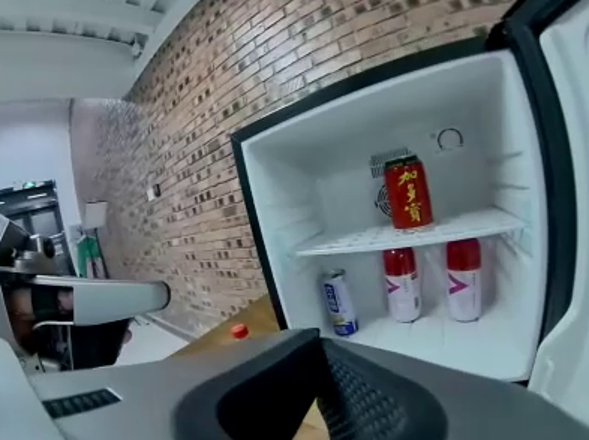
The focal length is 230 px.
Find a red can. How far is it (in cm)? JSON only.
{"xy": [405, 178], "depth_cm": 32.3}
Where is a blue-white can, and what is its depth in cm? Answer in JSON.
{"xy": [336, 286], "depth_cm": 42.5}
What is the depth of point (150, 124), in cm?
143.5
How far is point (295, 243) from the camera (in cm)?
42.1
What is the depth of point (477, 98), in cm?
27.8
